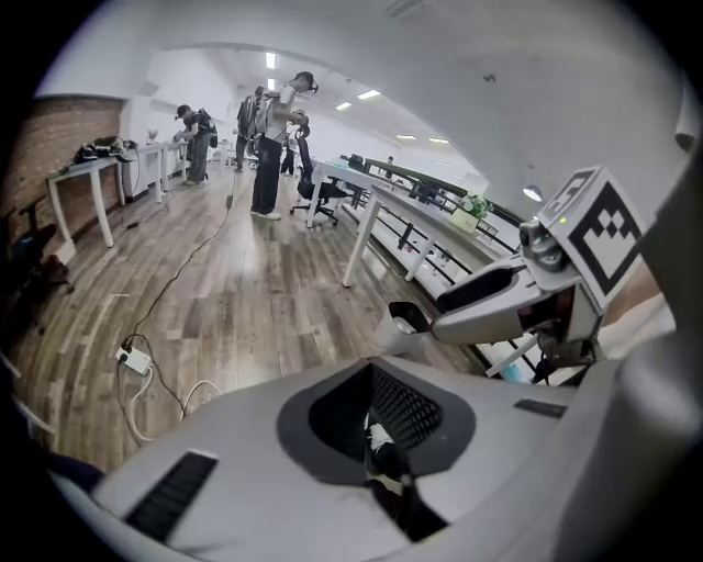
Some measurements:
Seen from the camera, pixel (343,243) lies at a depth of 178.8 centimetres.
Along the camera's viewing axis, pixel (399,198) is 70.8 centimetres out.
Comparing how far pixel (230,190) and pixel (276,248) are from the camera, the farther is pixel (230,190).
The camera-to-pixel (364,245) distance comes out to 105.6 centimetres.
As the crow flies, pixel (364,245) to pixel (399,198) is 41.3 centimetres.
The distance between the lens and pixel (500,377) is 91.1 centimetres.
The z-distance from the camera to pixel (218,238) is 112.4 centimetres.
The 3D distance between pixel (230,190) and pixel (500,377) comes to 389.6 centimetres.
